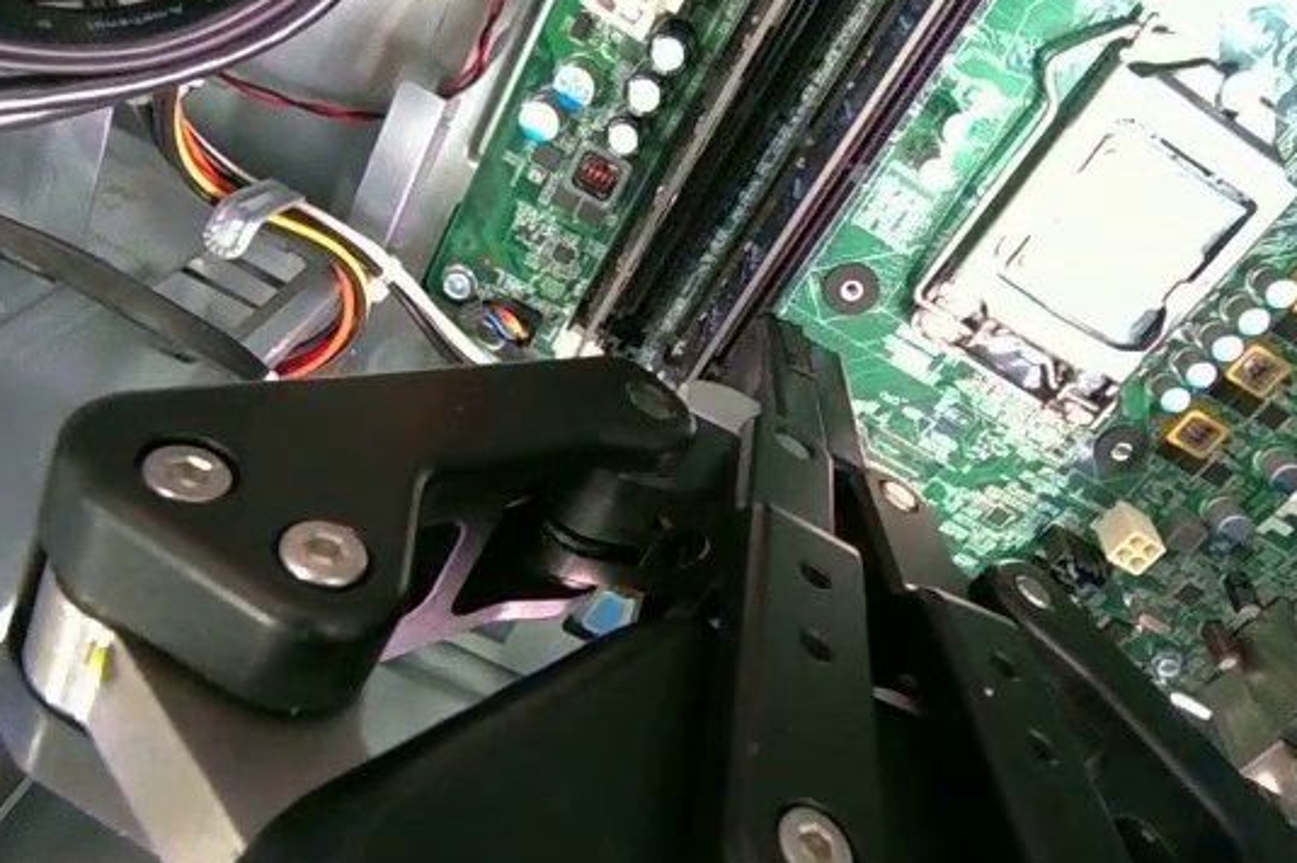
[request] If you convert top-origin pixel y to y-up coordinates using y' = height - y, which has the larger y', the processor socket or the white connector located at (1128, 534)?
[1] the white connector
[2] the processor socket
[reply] [2]
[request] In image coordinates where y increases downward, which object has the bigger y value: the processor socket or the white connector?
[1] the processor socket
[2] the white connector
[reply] [2]
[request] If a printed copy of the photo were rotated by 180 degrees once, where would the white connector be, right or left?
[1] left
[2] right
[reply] [1]
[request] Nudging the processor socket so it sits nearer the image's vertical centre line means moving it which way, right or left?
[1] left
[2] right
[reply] [1]
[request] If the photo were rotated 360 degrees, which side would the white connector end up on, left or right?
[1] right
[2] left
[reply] [1]
